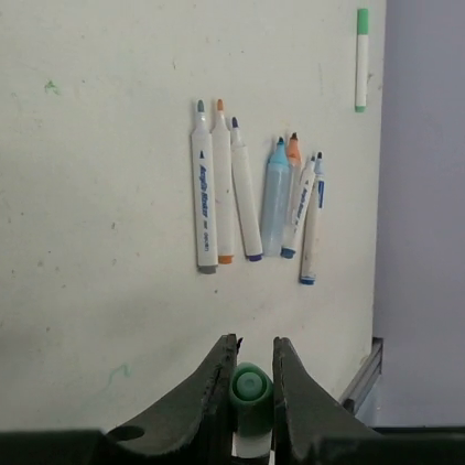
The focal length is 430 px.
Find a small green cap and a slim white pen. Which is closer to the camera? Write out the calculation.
Small green cap: at (361, 21), depth ≈ 53.1 cm
Slim white pen: at (205, 230), depth ≈ 28.3 cm
Depths: 28.3 < 53.1
Closer: slim white pen
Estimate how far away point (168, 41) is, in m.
0.24
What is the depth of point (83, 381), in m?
0.22
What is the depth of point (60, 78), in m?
0.19
